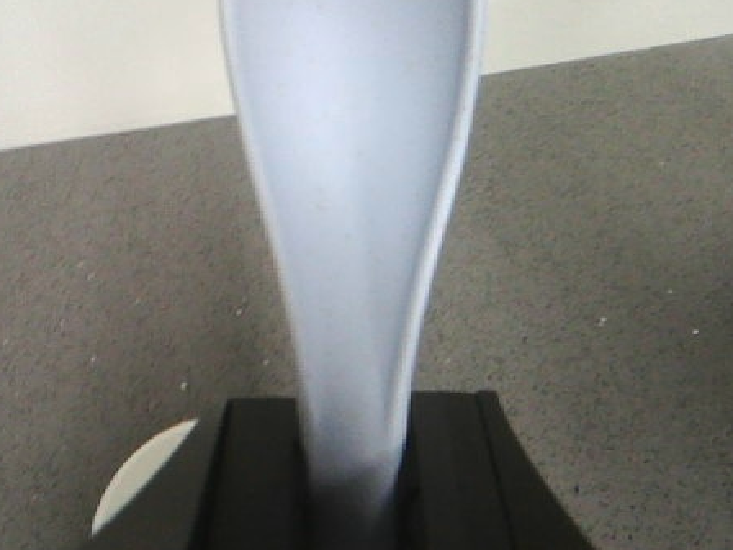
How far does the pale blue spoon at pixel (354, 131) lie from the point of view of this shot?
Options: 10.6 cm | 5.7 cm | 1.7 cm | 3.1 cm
10.6 cm
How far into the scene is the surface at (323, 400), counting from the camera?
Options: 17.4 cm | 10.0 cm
10.0 cm
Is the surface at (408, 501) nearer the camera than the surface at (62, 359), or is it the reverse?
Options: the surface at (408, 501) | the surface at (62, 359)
the surface at (408, 501)
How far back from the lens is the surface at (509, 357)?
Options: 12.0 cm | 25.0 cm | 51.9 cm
51.9 cm
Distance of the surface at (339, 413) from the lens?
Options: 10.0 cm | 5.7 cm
10.0 cm
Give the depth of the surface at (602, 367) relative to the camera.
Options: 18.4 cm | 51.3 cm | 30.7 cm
51.3 cm
